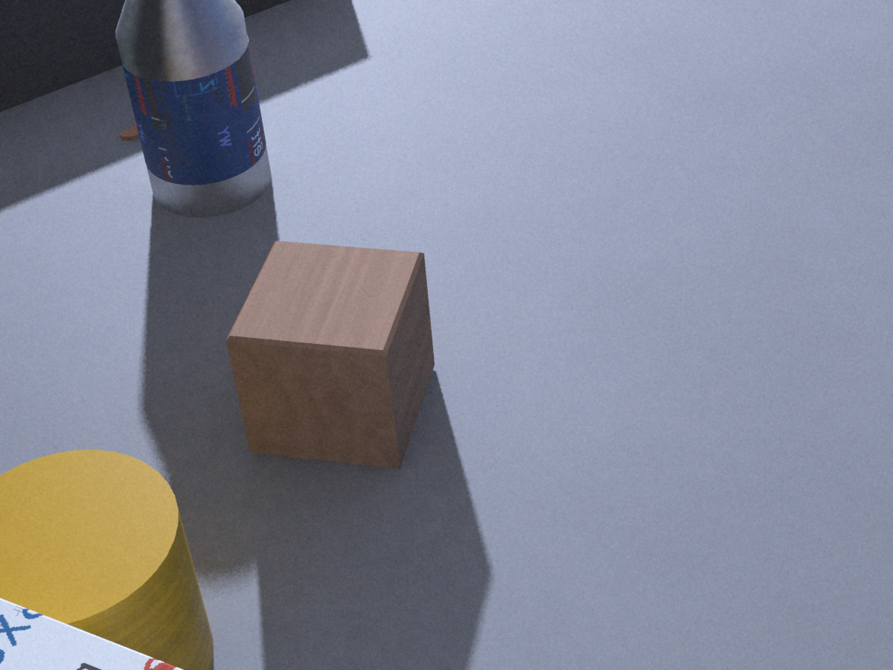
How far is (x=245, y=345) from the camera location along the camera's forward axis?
0.43m

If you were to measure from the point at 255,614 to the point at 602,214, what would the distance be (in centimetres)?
21.1

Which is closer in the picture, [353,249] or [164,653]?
[164,653]

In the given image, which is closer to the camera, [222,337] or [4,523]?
[4,523]

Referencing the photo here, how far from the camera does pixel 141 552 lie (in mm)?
364

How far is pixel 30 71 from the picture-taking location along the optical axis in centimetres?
62.8

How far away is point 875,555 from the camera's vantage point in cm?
41.5

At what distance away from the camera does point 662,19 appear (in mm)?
652

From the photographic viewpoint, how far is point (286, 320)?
17.12 inches

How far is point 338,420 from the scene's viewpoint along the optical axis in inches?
17.45

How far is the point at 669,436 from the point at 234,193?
0.20 metres

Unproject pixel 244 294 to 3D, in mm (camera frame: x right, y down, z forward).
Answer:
(-72, -14, 524)

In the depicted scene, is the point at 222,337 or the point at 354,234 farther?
the point at 354,234

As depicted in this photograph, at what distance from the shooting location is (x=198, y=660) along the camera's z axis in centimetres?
39.1

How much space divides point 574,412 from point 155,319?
15.3 cm

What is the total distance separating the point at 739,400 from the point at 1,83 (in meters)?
0.34

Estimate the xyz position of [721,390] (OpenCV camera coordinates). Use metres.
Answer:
(0.087, 0.018, 0.470)
